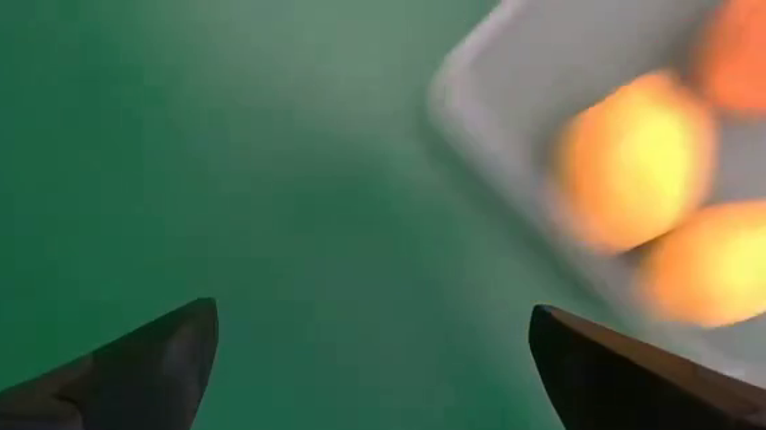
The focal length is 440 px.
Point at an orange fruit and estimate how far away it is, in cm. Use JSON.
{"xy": [636, 146], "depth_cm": 17.2}
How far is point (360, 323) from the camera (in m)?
0.238
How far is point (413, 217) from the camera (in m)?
0.225
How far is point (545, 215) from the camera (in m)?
0.221
